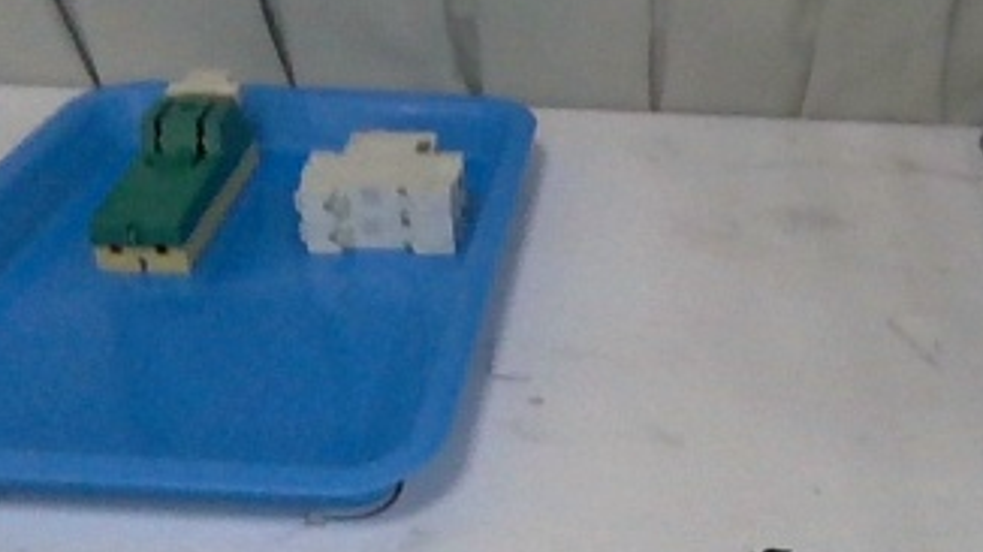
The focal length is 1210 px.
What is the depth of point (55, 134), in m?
0.644
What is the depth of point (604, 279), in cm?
58.8
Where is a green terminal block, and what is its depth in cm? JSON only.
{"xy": [188, 176], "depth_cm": 60.1}
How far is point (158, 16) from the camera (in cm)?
70.7
